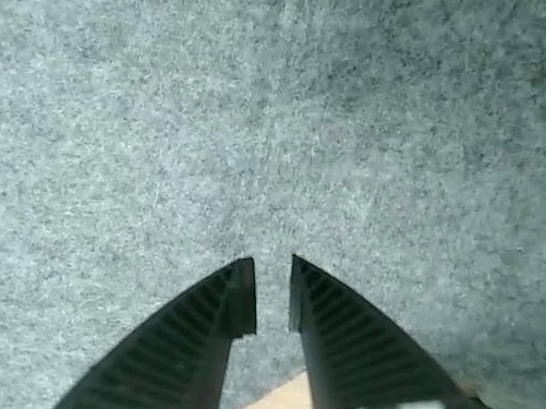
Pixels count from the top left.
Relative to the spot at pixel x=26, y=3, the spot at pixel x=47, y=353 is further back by 5.7 cm.
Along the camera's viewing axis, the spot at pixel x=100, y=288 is 21.7 cm out.
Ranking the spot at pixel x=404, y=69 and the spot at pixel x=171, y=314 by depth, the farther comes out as the spot at pixel x=404, y=69.
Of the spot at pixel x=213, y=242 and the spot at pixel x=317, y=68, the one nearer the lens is the spot at pixel x=317, y=68.
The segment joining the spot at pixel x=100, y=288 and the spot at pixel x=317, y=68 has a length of 13.1 cm.
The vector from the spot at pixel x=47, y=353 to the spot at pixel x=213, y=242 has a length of 9.7 cm.
